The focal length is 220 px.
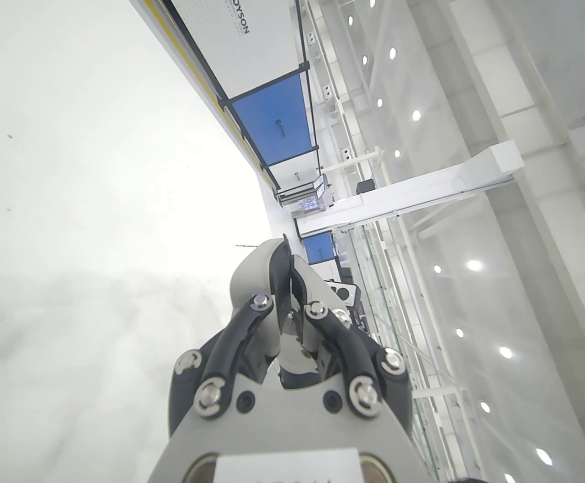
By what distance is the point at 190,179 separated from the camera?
0.322m

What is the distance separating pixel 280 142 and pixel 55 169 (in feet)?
10.689

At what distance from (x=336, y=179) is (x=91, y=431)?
17.978 ft

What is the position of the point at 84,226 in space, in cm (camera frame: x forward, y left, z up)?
(15.9, 15.9, 2.3)

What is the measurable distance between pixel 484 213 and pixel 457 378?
3385mm

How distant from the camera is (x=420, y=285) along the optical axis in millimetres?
4546

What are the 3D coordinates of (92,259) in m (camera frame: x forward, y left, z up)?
(0.158, 0.152, -0.003)

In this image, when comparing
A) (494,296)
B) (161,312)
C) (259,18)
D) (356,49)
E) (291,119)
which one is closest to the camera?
(161,312)

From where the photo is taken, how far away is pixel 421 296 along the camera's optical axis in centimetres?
469.3

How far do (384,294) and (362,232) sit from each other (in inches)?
66.25

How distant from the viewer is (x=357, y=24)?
4221 mm

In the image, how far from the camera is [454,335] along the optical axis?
4.044 metres

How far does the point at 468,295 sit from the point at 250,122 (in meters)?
4.376

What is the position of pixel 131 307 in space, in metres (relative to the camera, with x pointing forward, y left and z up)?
(0.179, 0.137, -0.046)

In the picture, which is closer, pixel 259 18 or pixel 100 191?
pixel 100 191

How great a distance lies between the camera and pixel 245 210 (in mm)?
534

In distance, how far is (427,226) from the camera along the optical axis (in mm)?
4248

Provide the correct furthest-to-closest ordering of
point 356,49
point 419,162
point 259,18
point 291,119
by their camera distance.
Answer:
point 356,49 → point 419,162 → point 291,119 → point 259,18

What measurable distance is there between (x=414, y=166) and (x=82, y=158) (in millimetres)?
4948

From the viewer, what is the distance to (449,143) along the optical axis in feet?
10.373

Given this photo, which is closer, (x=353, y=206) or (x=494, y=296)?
(x=494, y=296)

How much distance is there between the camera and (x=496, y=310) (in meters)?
3.070

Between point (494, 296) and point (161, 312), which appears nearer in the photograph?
point (161, 312)
